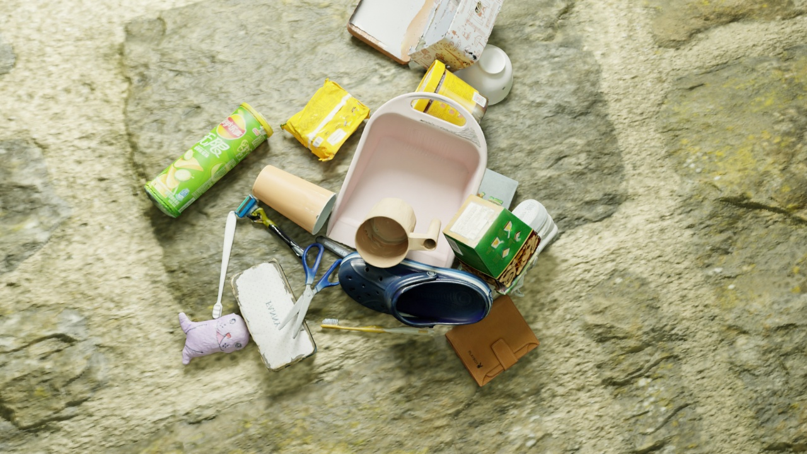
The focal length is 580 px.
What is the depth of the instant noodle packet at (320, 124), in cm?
100.3
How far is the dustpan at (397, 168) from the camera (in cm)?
93.3
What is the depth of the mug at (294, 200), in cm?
96.0
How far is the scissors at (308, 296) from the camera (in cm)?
93.0
